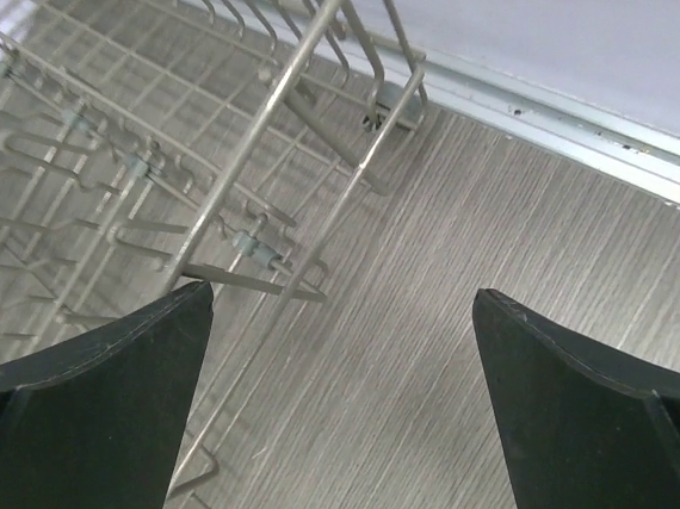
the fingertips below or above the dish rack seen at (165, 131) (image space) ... below
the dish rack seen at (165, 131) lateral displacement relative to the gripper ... left by 14 centimeters
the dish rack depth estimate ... 36 centimeters
